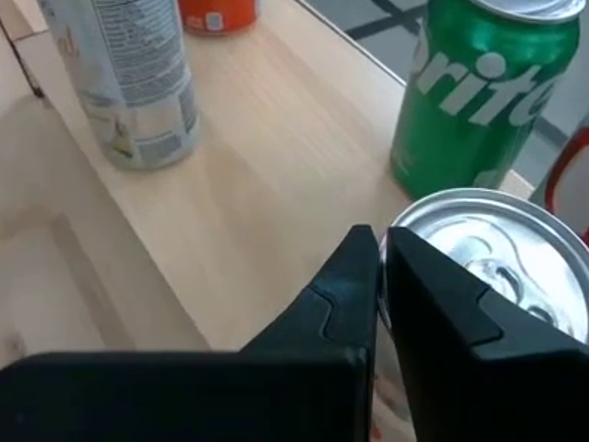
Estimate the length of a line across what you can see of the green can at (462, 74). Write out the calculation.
Physical span ≈ 6.0 cm
Edge pixels: (414, 62), (550, 96)
Apparent span = √((550 - 414)² + (96 - 62)²) = 140 px
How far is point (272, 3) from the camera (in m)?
0.39
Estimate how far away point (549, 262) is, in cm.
12.1
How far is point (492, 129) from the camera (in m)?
0.21
